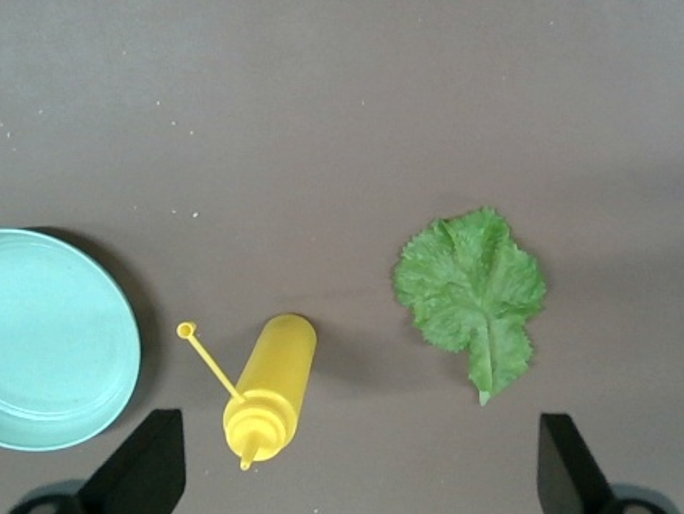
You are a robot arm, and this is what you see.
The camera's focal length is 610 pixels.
Which side of the yellow squeeze bottle seen at [263, 411], right or left in the camera view, faces away from the leaf? Left.
To centre the leaf in a zoomed-in view, which direction should the image itself be dragged, left or right? Left.
If this image were a map with north pointing down, which of the yellow squeeze bottle seen at [263, 411] or the leaf would lie further north? The yellow squeeze bottle.
